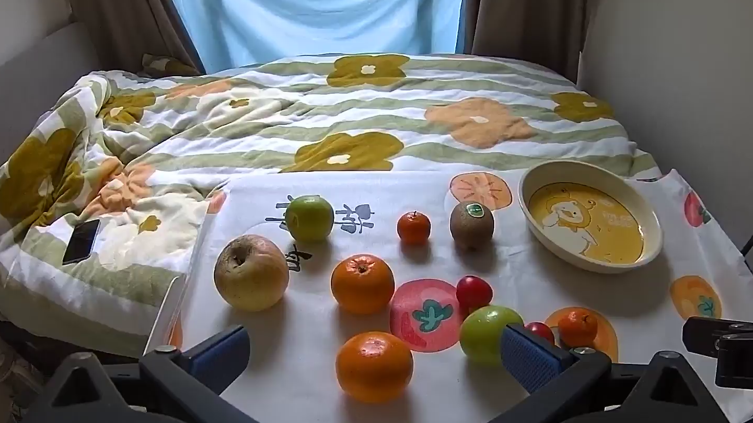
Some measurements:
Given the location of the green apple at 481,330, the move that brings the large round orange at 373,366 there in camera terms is 3 in to the right, 1 in up and 1 in forward.
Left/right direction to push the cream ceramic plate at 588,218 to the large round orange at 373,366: left.
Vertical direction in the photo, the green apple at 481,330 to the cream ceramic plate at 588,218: up.
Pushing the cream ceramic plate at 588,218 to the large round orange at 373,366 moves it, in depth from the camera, closer
